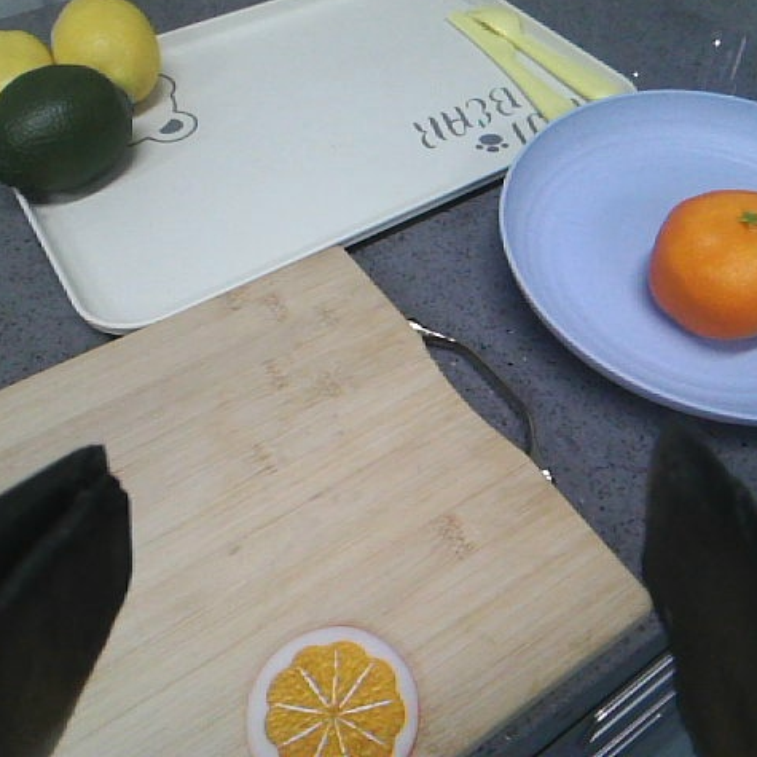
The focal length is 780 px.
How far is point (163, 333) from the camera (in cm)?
38.3
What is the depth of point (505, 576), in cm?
30.2
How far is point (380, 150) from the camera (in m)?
0.499
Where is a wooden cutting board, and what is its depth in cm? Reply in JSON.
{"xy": [278, 504], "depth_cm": 32.2}
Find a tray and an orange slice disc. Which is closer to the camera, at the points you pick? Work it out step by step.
Tray: pixel (324, 153), depth ≈ 49.7 cm
Orange slice disc: pixel (335, 694), depth ≈ 27.1 cm
Comparison: 27.1 < 49.7
Closer to the camera: orange slice disc
